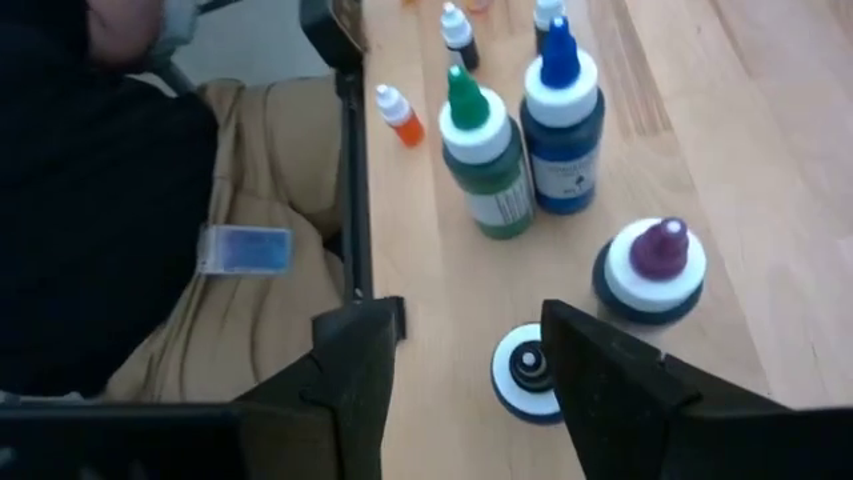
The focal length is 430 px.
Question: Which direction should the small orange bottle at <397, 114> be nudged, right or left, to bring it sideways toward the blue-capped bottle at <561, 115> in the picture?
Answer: right

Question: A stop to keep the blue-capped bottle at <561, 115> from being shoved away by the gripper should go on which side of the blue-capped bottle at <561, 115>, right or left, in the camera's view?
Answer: right

